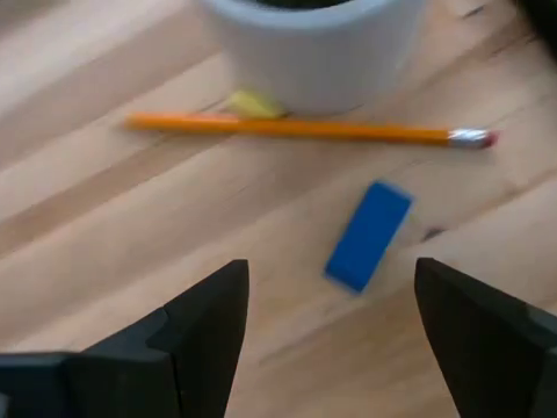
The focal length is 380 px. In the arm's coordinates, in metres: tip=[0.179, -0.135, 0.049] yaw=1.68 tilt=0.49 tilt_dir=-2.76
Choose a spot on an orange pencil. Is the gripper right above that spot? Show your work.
Orange pencil: at (305, 128)
Where the gripper would land: (343, 265)
Error right in the picture ≈ -0.017 m
Error up in the picture ≈ 0.062 m
Picture right, in the arm's axes = (cos(yaw), sin(yaw)) = (cos(1.68), sin(1.68)) = (-0.109, 0.994)
Picture up, in the arm's axes = (-sin(yaw), cos(yaw)) = (-0.994, -0.109)
Move = error right × picture right + error up × picture up = -0.017 × (-0.109, 0.994) + 0.062 × (-0.994, -0.109) = (-0.060, -0.024) m
Goal = tip + move = (0.179, -0.135) + (-0.060, -0.024) = (0.119, -0.159) m
Length of the move = √((-0.060)² + (-0.024)²) = 0.065 m
Lined up (within 0.02 m)? 0.065 ≥ 0.02, so no
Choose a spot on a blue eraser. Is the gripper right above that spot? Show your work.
Blue eraser: at (369, 236)
Where the gripper would land: (343, 265)
Error right in the picture ≈ 0.011 m
Error up in the picture ≈ 0.013 m
Picture right, in the arm's axes = (cos(yaw), sin(yaw)) = (cos(1.68), sin(1.68)) = (-0.109, 0.994)
Picture up, in the arm's axes = (-sin(yaw), cos(yaw)) = (-0.994, -0.109)
Move = error right × picture right + error up × picture up = 0.011 × (-0.109, 0.994) + 0.013 × (-0.994, -0.109) = (-0.014, 0.010) m
Goal = tip + move = (0.179, -0.135) + (-0.014, 0.010) = (0.165, -0.125) m
Length of the move = √((-0.014)² + 0.010²) = 0.017 m
Lined up (within 0.02 m)? 0.017 < 0.02, so yes
